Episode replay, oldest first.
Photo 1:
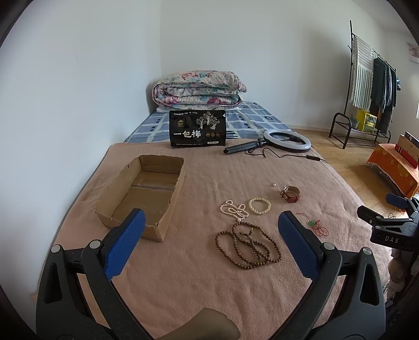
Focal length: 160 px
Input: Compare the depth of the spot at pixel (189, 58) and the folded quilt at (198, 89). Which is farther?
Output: The spot at pixel (189, 58)
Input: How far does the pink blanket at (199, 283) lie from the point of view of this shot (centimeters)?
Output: 24cm
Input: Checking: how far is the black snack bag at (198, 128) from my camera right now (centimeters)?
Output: 65cm
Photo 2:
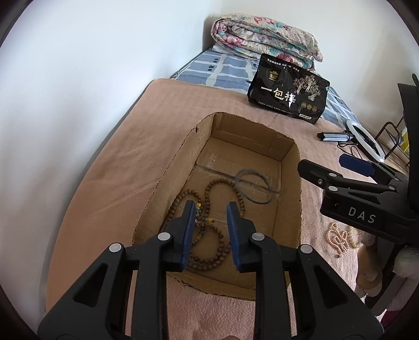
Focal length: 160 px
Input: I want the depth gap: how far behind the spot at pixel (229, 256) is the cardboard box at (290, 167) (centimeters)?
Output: 7cm
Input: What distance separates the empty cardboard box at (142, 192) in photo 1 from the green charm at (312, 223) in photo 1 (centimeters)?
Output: 47cm
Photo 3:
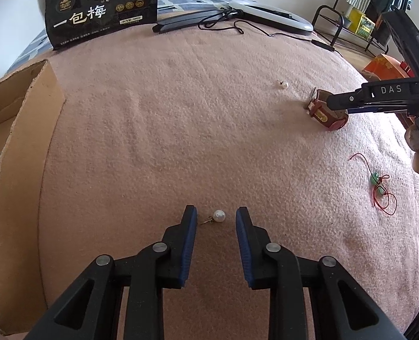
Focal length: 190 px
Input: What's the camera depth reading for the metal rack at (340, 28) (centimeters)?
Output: 99cm
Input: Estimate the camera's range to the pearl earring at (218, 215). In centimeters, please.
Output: 13cm
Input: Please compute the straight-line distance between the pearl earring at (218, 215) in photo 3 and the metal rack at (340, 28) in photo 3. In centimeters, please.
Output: 192cm
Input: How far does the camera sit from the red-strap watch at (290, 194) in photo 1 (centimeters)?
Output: 43cm
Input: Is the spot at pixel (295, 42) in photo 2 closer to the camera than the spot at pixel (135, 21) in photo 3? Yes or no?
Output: No
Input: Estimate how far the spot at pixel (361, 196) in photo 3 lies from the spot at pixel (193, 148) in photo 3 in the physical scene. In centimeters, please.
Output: 18cm
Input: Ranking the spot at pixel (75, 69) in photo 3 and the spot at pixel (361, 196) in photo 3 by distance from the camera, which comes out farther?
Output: The spot at pixel (75, 69) in photo 3
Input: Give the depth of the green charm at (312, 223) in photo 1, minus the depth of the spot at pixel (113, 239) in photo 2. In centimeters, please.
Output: 16cm
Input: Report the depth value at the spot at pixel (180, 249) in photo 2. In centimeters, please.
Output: 7cm
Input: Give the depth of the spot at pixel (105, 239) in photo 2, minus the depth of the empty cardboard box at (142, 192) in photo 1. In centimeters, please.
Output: -25cm
